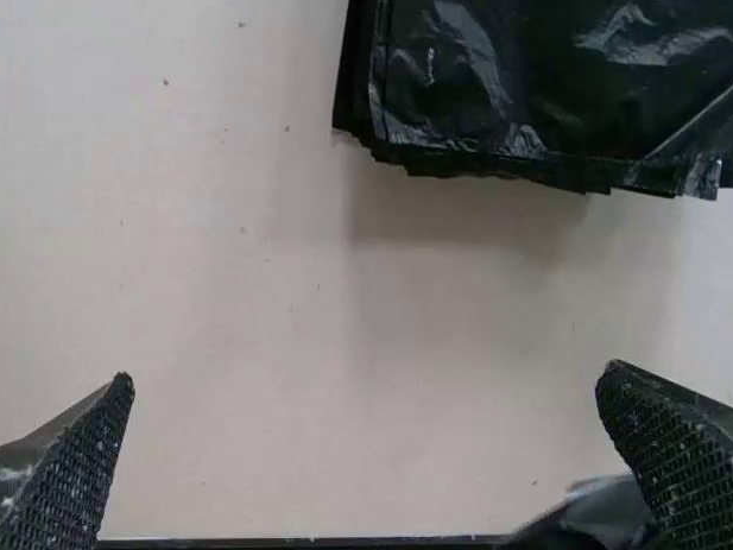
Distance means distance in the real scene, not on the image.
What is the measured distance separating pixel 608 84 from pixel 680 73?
2.29 inches

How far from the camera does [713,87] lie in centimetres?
50.0

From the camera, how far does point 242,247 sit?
1.800 ft

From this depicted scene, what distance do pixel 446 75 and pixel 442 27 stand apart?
0.026 meters

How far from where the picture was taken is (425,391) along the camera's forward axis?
63.8cm

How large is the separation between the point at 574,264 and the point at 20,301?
0.555 meters

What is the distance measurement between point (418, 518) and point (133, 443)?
335mm

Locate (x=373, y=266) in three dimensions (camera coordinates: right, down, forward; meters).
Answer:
(0.006, -0.005, 0.584)

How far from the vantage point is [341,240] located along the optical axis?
22.38 inches

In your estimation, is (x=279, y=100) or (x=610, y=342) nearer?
(x=279, y=100)

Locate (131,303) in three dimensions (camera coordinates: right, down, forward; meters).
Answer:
(-0.226, 0.021, 0.539)

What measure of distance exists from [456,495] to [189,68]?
0.462m

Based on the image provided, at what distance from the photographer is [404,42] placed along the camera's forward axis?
44.0 centimetres

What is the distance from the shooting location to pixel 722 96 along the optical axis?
19.82 inches

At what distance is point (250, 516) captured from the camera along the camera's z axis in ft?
2.080

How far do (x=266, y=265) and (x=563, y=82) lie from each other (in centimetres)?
28.4

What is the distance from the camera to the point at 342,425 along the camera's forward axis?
0.627m

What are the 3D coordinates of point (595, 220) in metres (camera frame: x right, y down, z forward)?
(0.236, -0.041, 0.625)

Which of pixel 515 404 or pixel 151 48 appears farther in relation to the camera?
pixel 515 404

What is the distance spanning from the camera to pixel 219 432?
0.597 meters

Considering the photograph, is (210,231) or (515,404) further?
(515,404)
